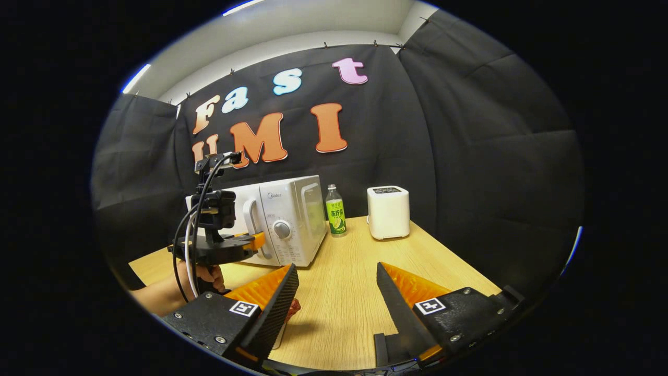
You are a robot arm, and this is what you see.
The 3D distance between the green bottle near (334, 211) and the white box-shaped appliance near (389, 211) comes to 196 millimeters.
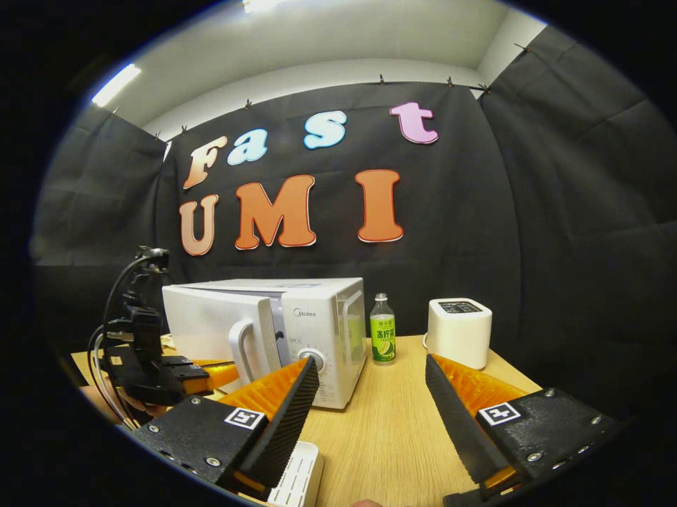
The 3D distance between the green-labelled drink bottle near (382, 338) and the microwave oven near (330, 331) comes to 256 millimeters.
